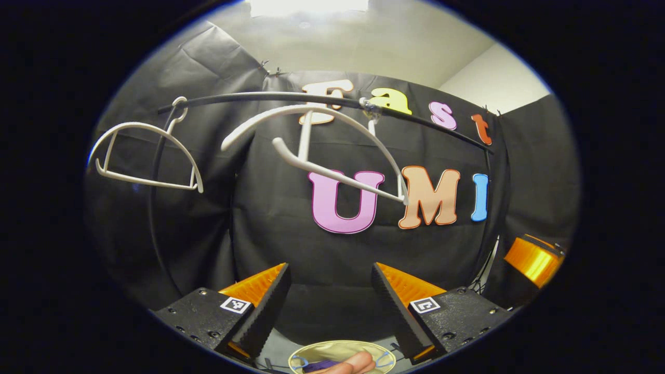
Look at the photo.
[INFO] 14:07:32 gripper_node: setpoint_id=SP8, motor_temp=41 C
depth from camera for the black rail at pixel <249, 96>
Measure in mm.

203

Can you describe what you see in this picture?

Through a round fisheye view, two black and orange gripper fingers point toward white hangers on a black rail, with colourful letters spelling "Fast UMI" on a black cloth backdrop and a person's fingers at the bottom.

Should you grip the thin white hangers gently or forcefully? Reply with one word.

Gently

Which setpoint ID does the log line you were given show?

The setpoint ID is SP8.

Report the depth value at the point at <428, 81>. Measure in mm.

1589

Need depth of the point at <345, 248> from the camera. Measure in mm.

620

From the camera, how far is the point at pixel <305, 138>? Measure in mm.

126

